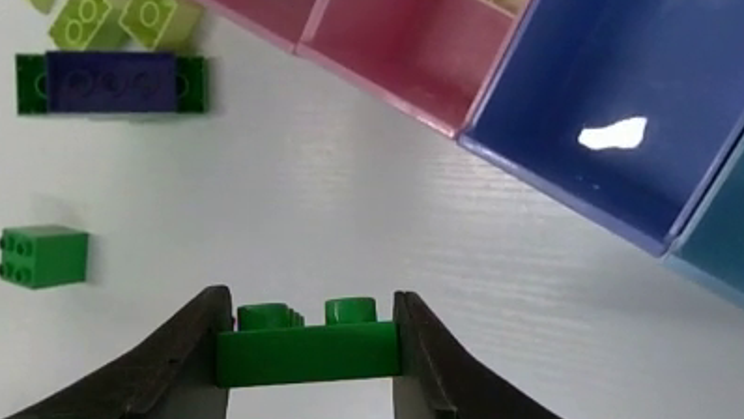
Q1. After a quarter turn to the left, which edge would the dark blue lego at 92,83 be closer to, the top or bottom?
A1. Bottom.

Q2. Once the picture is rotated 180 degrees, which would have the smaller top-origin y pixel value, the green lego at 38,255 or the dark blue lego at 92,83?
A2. The green lego.

